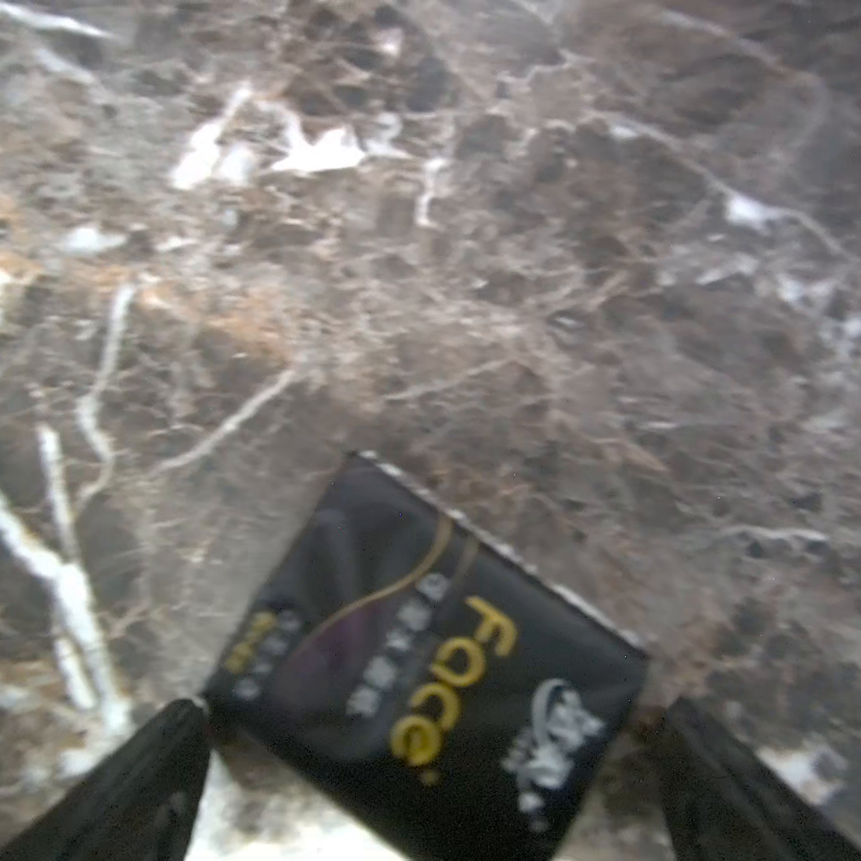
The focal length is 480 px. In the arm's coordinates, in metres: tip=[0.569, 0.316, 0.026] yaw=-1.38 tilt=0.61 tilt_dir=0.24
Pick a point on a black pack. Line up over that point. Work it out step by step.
Black pack: at (429, 679)
Going straight down, the gripper lands at: (427, 718)
Offset right in the picture ≈ 0.001 m
Offset up in the picture ≈ 0.011 m
Picture right, in the arm's axes = (cos(yaw), sin(yaw)) = (cos(-1.38), sin(-1.38)) = (0.190, -0.982)
Picture up, in the arm's axes = (-sin(yaw), cos(yaw)) = (0.982, 0.190)
Move = offset right · picture right + offset up · picture up = 0.001 · (0.190, -0.982) + 0.011 · (0.982, 0.190) = (0.011, 0.001) m
New position = tip + move = (0.569, 0.316) + (0.011, 0.001) = (0.580, 0.317) m
Distance to move = √(0.011² + 0.001²) = 0.011 m
Lined up before the move (within 0.02 m)? 0.011 < 0.02, so yes
